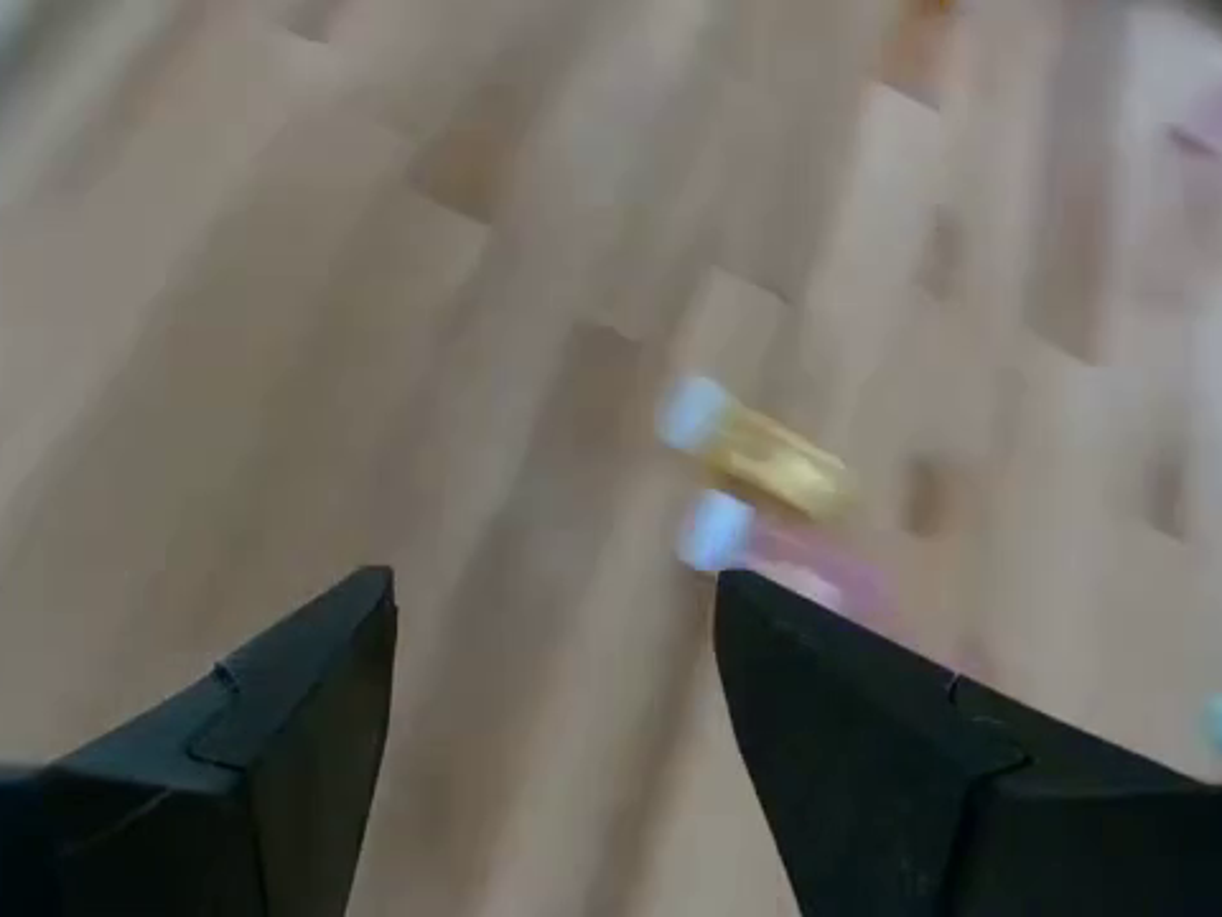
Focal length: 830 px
Question: How long does the yellow bottle @ (714, 429) measure from end to end? Reply in plain English.
Answer: Estimated 3.0 inches.

